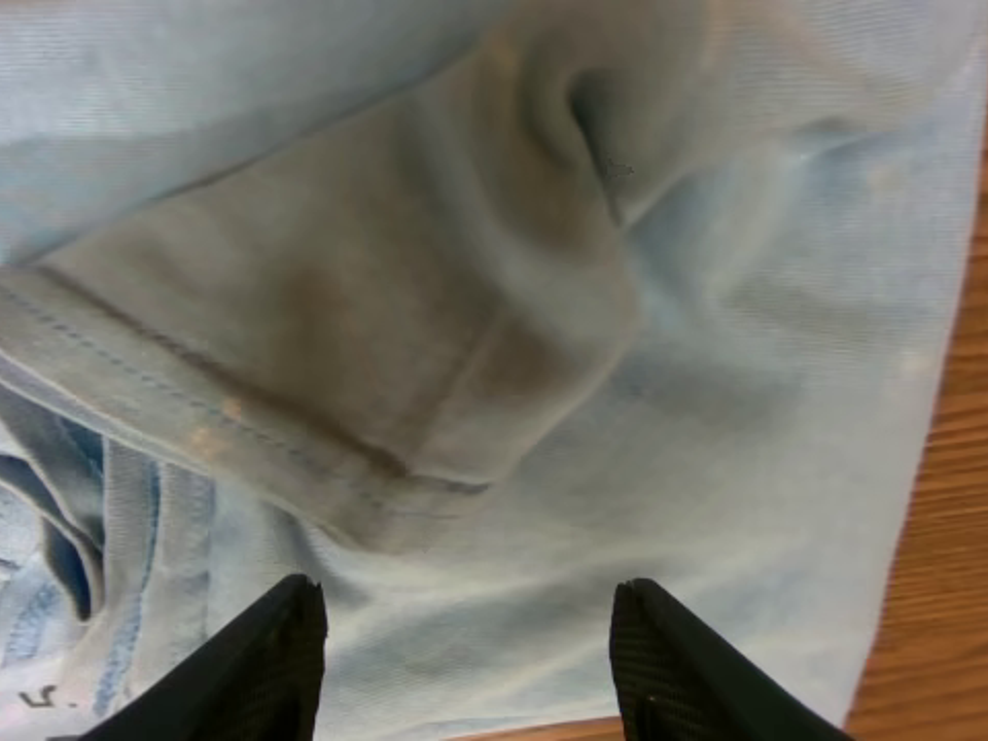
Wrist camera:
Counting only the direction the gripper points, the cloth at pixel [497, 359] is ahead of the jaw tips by 62 millimeters.
